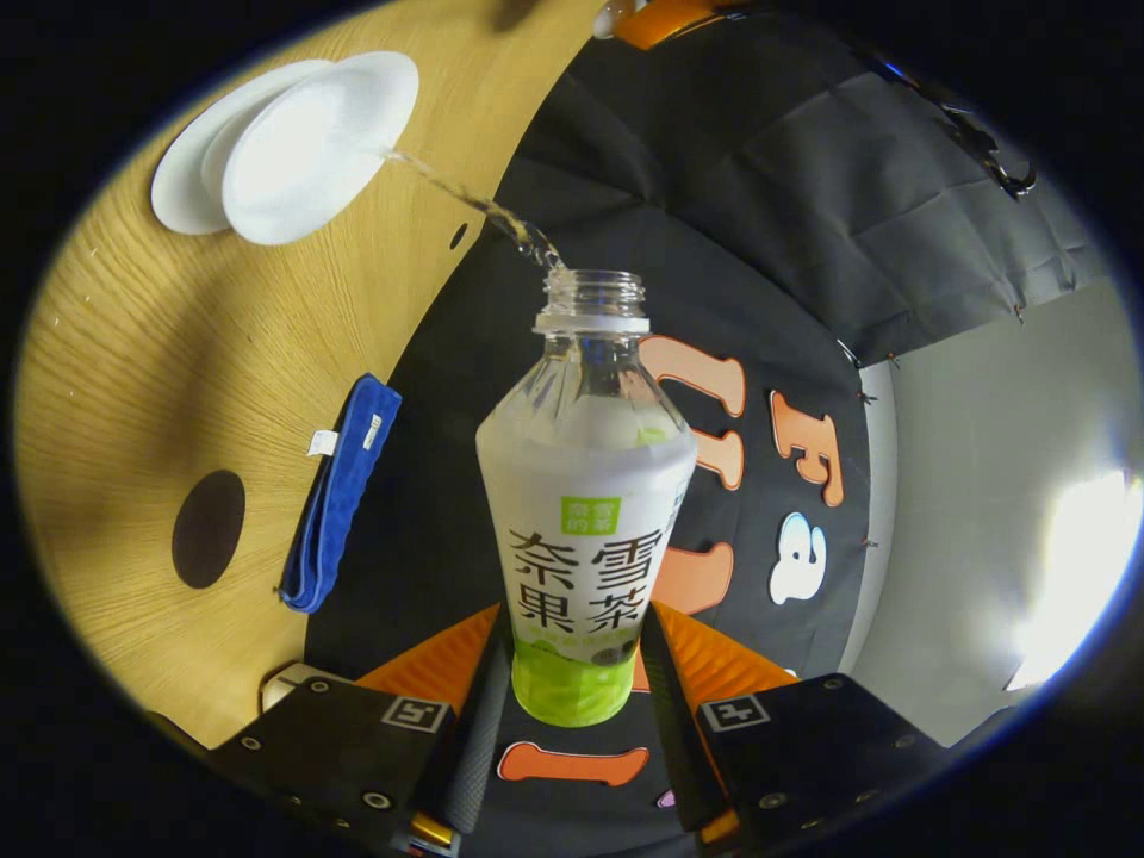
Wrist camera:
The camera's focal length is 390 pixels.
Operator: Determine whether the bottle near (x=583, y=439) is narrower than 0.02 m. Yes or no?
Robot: No.
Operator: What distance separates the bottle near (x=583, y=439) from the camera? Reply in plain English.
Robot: The estimated depth of the bottle near (x=583, y=439) from the camera is 7.7 cm.
